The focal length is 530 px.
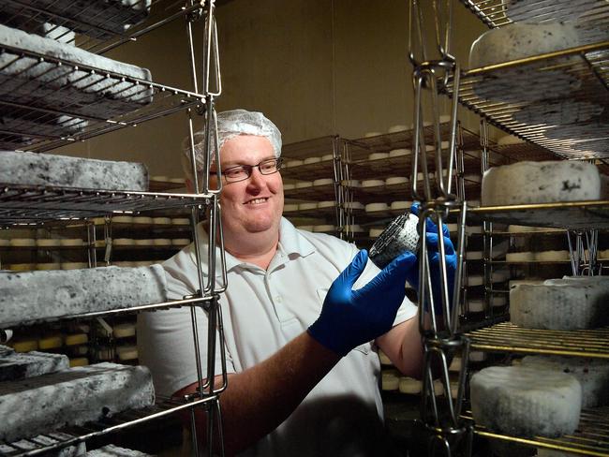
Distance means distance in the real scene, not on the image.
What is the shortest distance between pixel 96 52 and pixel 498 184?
880mm

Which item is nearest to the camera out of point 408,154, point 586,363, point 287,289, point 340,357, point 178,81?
point 586,363

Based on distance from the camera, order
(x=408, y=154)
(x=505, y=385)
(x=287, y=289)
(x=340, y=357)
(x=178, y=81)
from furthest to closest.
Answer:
(x=178, y=81) > (x=408, y=154) > (x=287, y=289) > (x=340, y=357) > (x=505, y=385)

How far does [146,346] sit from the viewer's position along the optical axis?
5.31ft

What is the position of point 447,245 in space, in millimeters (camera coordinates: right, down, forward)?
(324, 39, 1193)

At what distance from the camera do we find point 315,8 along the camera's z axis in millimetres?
4859

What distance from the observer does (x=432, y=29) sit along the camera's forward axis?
4.02 meters

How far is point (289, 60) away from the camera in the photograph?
16.6ft

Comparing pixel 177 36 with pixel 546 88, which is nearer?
pixel 546 88

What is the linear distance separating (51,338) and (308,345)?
328cm

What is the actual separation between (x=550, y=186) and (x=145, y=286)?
27.2 inches

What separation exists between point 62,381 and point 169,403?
180mm

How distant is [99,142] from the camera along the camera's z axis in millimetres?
4652

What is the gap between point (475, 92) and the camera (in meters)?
0.91

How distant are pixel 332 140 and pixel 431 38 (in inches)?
43.1

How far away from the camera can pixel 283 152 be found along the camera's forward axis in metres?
4.69

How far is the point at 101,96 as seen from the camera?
2.85ft

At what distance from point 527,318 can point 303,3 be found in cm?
458

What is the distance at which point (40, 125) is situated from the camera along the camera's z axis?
1.01 metres

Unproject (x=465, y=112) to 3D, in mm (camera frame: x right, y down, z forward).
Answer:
(1191, -858, 3898)

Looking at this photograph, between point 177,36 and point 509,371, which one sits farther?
point 177,36

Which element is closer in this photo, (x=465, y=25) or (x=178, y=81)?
(x=465, y=25)

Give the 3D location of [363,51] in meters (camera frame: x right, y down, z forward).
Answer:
(0.50, -1.52, 4.51)
